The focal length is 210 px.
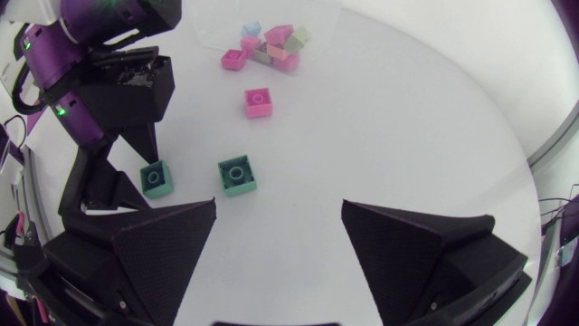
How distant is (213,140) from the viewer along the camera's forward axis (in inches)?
9.37

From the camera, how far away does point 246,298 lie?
151 mm

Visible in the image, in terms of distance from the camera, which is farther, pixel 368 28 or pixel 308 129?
pixel 368 28

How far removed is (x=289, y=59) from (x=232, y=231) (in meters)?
0.247

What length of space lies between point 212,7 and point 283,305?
1.363 feet

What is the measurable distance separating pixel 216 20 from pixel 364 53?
29.1 cm

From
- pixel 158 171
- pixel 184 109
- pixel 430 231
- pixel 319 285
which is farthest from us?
pixel 184 109

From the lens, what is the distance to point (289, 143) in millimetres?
240

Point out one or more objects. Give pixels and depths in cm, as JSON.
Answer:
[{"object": "single pink brick", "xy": [258, 102], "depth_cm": 24.5}]

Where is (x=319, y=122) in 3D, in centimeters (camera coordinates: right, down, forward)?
(4.9, -3.8, 25.9)

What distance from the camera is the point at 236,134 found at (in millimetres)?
244

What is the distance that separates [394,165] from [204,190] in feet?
0.744

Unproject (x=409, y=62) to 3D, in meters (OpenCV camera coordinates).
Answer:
(0.291, -0.203, 0.370)

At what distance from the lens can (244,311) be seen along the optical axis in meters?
0.144

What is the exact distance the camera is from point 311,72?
0.314 metres

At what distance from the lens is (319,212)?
0.651ft

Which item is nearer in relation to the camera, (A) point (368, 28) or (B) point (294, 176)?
(B) point (294, 176)

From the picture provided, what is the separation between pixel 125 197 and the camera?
0.430 feet
